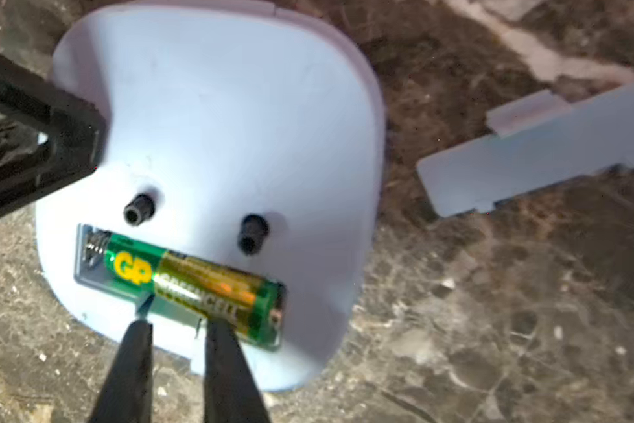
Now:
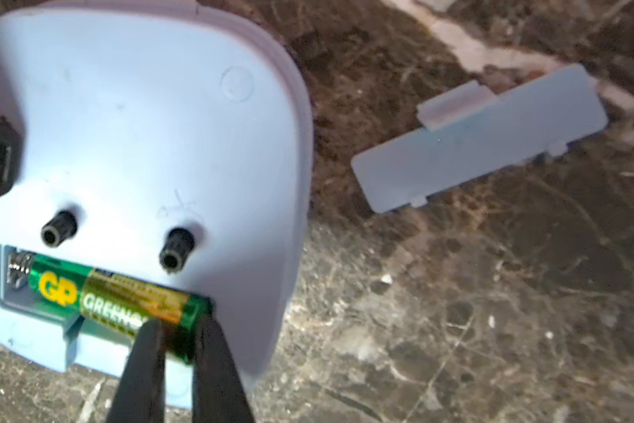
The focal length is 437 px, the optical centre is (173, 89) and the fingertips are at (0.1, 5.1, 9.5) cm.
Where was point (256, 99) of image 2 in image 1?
[336, 95]
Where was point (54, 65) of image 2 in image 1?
[141, 57]
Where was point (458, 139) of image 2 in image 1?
[527, 146]
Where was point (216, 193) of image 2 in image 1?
[292, 183]
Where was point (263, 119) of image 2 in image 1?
[342, 114]
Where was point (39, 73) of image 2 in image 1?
[127, 65]
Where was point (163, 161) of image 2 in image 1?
[243, 149]
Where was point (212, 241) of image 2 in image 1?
[287, 229]
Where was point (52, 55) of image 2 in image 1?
[140, 48]
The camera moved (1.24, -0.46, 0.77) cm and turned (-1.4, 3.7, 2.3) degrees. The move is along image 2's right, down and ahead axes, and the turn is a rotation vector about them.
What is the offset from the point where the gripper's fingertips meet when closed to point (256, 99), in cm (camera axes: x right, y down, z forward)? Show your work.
Match in image 1: (336, 95)
Lens distortion: small
With the camera's turn undone = (336, 95) rotated by (1.4, -3.7, -2.3) degrees = (304, 78)
Parallax in x = 304 - 256 = 48 px
Pixels from centre = 304 - 173 = 131 px
Depth = (focal length × move right - pixels from centre × move ahead) / parallax = (437 × 1.24 - 131 × 0.77) / 48 = (541.88 - 100.87) / 48 = 441.01 / 48 = 9.2 cm
Right of the camera = (x - centre x) × depth / focal length = (256 - 173) × 9.2 / 437 = 1.7 cm
Down from the camera = (y - centre y) × depth / focal length = (99 - 89) × 9.2 / 437 = 0.2 cm
Offset = (right, down, depth) - fingertips = (1.7, 0.2, 9.2) - (0.1, 5.1, 9.5) = (1.6, -4.9, -0.3) cm
If I closed now, would that point be between the fingertips? no
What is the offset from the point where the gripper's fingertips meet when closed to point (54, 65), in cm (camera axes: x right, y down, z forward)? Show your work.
Match in image 1: (141, 57)
Lens distortion: small
With the camera's turn undone = (141, 57) rotated by (1.4, -3.7, -2.3) degrees = (111, 48)
Parallax in x = 111 - 54 = 57 px
Pixels from centre = 111 - 173 = -62 px
Depth = (focal length × move right - pixels from centre × move ahead) / parallax = (437 × 1.24 - (-62) × 0.77) / 57 = (541.88 - (-47.74)) / 57 = 589.62 / 57 = 10.3 cm
Right of the camera = (x - centre x) × depth / focal length = (54 - 173) × 10.3 / 437 = -2.8 cm
Down from the camera = (y - centre y) × depth / focal length = (65 - 89) × 10.3 / 437 = -0.6 cm
Offset = (right, down, depth) - fingertips = (-2.8, -0.6, 10.3) - (0.1, 5.1, 9.5) = (-2.9, -5.7, 0.8) cm
If I closed now, would that point be between the fingertips? no
